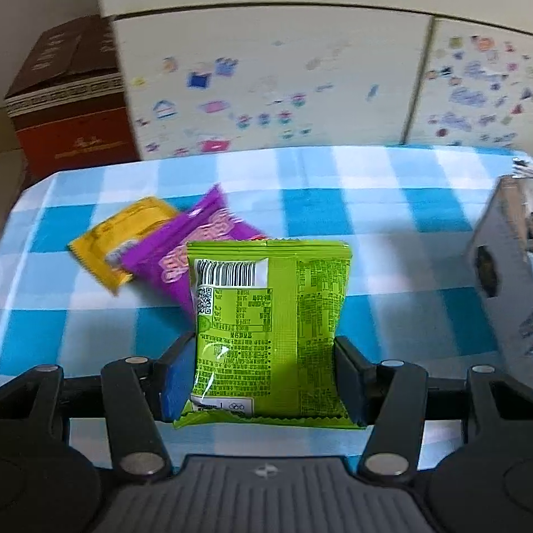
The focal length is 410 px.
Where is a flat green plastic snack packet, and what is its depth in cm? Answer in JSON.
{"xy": [270, 327], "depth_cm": 14.8}
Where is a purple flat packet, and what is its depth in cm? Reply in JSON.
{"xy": [174, 247], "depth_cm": 27.6}
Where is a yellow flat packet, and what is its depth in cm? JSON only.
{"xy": [122, 238], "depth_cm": 29.9}
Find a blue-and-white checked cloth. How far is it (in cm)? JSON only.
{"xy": [389, 211], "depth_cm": 33.8}
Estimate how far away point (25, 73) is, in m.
0.491
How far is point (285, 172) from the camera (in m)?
0.365
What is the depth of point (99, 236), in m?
0.304
